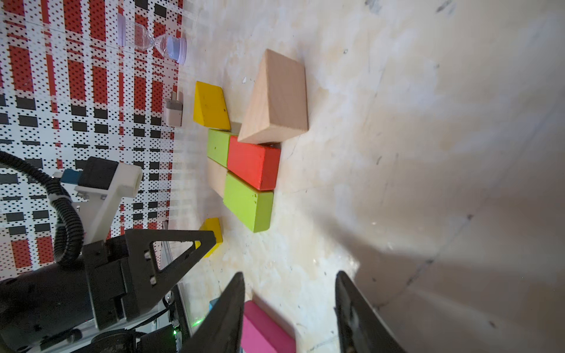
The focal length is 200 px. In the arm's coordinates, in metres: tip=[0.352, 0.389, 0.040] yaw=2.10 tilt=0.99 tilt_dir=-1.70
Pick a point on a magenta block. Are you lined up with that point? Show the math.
Magenta block: at (263, 336)
Where the gripper would land if it went straight down: (324, 270)
Offset right in the image ≈ -0.045 m
Offset up in the image ≈ -0.050 m
Image right, in the arm's axes = (cos(yaw), sin(yaw)) = (cos(2.10), sin(2.10)) = (-0.505, 0.863)
Image up, in the arm's axes = (-sin(yaw), cos(yaw)) = (-0.863, -0.505)
Move = offset right × image right + offset up × image up = -0.045 × (-0.505, 0.863) + (-0.050) × (-0.863, -0.505) = (0.066, -0.014) m
Goal = tip + move = (0.352, 0.389) + (0.066, -0.014) = (0.418, 0.375) m
Length of the move = √(0.066² + (-0.014)²) = 0.067 m
Lined up (within 0.02 m)? 0.067 ≥ 0.02, so no
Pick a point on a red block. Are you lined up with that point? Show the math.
Red block: at (252, 159)
Where the gripper would land if it went straight down: (324, 270)
Offset right in the image ≈ -0.055 m
Offset up in the image ≈ 0.065 m
Image right, in the arm's axes = (cos(yaw), sin(yaw)) = (cos(2.10), sin(2.10)) = (-0.505, 0.863)
Image up, in the arm's axes = (-sin(yaw), cos(yaw)) = (-0.863, -0.505)
Move = offset right × image right + offset up × image up = -0.055 × (-0.505, 0.863) + 0.065 × (-0.863, -0.505) = (-0.028, -0.080) m
Goal = tip + move = (0.352, 0.389) + (-0.028, -0.080) = (0.324, 0.309) m
Length of the move = √((-0.028)² + (-0.080)²) = 0.085 m
Lined up (within 0.02 m)? 0.085 ≥ 0.02, so no
